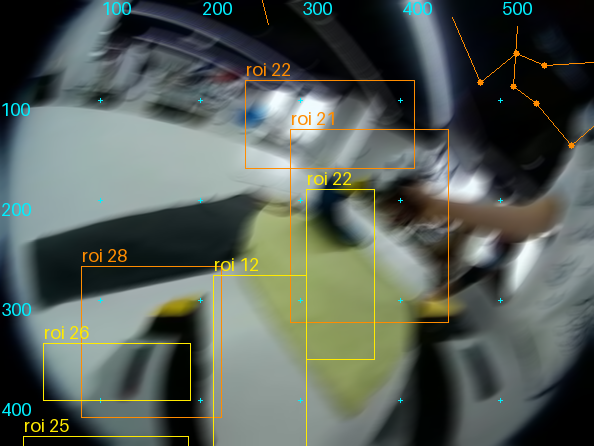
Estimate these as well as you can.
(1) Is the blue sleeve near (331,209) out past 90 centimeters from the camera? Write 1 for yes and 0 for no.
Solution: 0
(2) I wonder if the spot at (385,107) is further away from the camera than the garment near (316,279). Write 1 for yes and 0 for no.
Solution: 1
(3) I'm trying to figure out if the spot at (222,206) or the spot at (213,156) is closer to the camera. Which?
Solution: the spot at (222,206)
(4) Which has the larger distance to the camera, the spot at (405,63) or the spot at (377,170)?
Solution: the spot at (377,170)
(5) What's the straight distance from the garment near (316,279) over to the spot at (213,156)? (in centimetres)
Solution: 48.7 centimeters
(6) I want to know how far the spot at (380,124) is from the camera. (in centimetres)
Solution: 493.4 centimeters
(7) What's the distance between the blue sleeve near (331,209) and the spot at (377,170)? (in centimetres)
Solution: 516.2 centimeters
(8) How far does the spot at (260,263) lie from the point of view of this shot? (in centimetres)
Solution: 26.0 centimeters
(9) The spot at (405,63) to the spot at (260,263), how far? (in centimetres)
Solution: 365.2 centimeters
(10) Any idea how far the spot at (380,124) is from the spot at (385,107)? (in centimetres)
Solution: 94.5 centimeters
